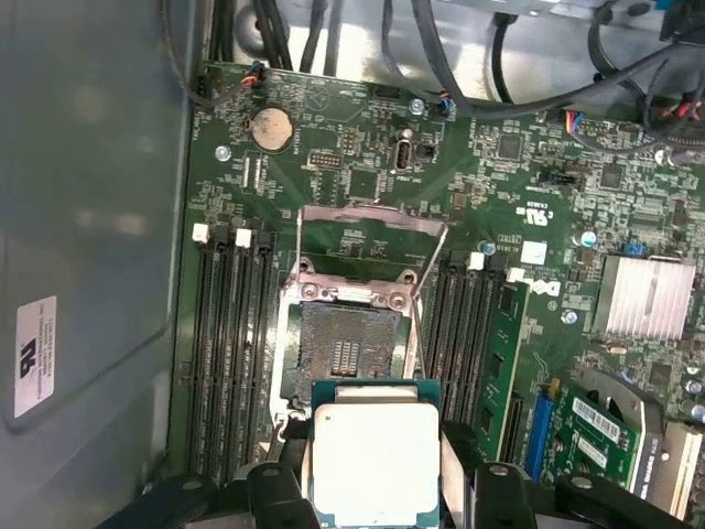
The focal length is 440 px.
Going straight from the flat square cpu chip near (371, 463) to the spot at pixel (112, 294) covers 11.1 cm.
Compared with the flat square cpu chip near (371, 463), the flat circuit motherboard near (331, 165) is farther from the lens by 7.7 cm.
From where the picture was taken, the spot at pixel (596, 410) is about 20.1 cm away.
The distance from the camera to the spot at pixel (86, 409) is 15.1 cm.
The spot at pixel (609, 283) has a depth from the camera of 23.4 cm.
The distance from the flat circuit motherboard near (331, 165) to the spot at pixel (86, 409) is 15.1 cm.
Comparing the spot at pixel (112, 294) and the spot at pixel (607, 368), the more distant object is the spot at pixel (607, 368).
